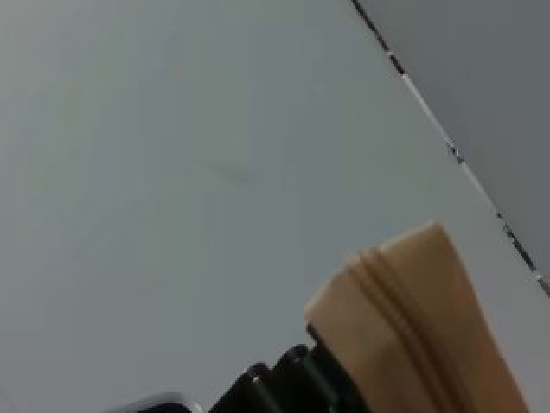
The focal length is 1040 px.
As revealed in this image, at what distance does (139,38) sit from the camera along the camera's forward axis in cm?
81.9

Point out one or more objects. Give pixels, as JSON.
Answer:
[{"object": "zipper track", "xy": [440, 370]}]

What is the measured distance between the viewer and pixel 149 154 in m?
0.810

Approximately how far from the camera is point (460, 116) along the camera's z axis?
0.820m

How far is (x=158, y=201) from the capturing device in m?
0.807

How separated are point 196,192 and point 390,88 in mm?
181

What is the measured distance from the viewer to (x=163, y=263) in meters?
0.802

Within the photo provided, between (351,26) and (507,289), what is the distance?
247mm

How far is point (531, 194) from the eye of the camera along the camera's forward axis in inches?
31.60

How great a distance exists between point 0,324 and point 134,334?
0.098 m

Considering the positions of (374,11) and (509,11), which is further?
(374,11)

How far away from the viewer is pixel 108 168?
80.3 cm

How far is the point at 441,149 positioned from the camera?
2.796ft

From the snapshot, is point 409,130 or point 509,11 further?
point 409,130

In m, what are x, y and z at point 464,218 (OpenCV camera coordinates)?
(0.153, 0.010, 0.849)

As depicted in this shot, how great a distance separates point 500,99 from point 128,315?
12.61 inches

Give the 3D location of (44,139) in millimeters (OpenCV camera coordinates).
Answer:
(-176, -52, 796)
